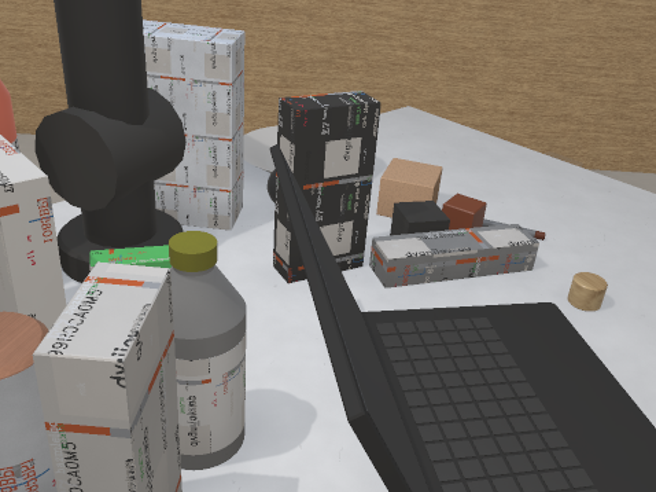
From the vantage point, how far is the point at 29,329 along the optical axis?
41.9 centimetres

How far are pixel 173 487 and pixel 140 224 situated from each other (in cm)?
31.2

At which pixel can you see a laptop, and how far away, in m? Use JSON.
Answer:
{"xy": [512, 440], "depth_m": 0.513}

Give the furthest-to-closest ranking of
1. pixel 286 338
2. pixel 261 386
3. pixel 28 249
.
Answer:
pixel 286 338
pixel 261 386
pixel 28 249

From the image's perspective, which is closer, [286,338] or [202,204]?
[286,338]

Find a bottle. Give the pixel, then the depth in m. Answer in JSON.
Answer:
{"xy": [207, 353], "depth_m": 0.439}

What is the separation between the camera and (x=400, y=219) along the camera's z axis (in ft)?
2.512

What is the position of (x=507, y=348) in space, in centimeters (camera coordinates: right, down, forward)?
(16.3, 9.3, 61.5)

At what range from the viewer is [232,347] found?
450mm

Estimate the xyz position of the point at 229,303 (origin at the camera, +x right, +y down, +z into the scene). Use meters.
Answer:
(-0.064, 0.037, 0.446)

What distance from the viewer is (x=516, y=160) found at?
1061 millimetres

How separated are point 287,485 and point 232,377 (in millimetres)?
89

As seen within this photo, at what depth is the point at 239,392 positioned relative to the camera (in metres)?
0.478

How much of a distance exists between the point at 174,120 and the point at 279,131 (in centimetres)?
10.5

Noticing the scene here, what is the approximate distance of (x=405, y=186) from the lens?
828 millimetres

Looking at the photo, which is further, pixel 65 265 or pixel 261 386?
pixel 65 265

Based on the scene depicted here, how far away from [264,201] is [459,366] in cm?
37.9

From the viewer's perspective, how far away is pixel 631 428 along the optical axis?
535 mm

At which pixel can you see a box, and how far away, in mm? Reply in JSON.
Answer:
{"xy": [408, 184], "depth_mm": 827}

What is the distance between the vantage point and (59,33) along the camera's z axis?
23.37 inches
